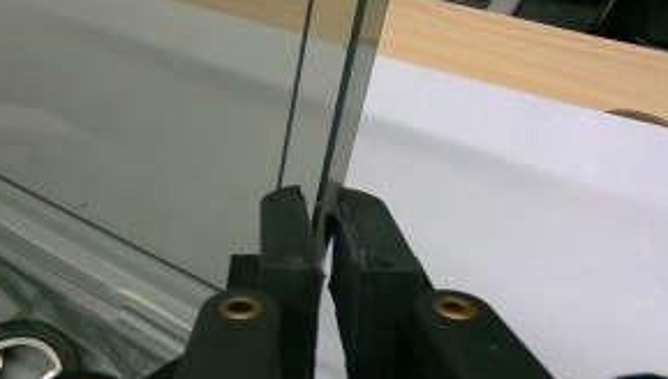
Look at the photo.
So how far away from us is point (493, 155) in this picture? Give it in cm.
22.1 cm.
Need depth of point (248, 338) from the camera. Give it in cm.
6.5 cm.
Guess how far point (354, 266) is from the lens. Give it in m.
0.083 m.
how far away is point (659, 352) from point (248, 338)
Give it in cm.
15.7 cm.
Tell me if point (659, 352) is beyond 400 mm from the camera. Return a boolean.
False
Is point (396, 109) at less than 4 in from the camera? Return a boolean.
False
